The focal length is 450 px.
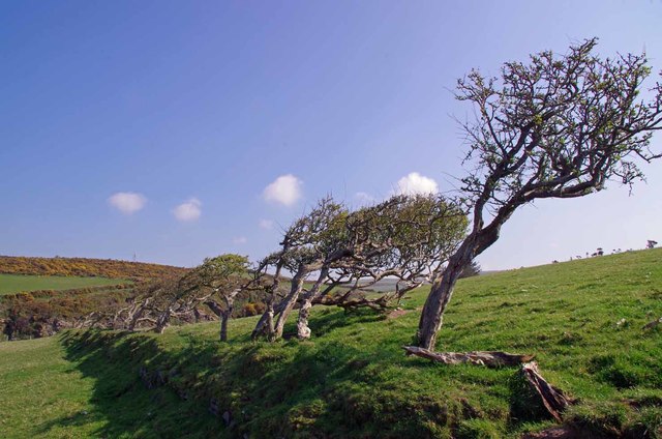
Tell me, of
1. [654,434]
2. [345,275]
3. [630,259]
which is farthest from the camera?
[630,259]

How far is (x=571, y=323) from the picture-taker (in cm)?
1603

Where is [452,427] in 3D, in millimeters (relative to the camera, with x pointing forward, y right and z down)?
(9133, 2467, 4210)

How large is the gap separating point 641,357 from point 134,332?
3913 centimetres

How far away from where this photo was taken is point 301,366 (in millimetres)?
14359

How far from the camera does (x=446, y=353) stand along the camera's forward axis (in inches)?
488

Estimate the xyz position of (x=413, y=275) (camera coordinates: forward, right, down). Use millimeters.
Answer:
(29141, 5327, 3652)

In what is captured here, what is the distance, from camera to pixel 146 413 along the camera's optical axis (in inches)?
687

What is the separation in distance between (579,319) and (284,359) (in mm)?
10744

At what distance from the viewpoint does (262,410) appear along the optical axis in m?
12.9

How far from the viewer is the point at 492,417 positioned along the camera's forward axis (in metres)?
9.25

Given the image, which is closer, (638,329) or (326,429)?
(326,429)

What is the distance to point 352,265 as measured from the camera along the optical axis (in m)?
24.3

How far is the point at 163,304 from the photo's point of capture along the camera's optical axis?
50875mm

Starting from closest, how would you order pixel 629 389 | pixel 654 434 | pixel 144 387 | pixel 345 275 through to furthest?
pixel 654 434 < pixel 629 389 < pixel 144 387 < pixel 345 275

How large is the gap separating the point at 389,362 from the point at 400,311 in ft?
45.6

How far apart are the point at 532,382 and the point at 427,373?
97.7 inches

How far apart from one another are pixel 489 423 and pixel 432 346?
525cm

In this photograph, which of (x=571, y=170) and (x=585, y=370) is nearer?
(x=585, y=370)

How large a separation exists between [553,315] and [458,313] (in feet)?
18.4

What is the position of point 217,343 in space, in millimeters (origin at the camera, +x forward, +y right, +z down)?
(21578, -5433, 5929)

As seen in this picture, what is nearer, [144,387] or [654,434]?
[654,434]

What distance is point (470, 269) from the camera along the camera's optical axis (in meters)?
66.6
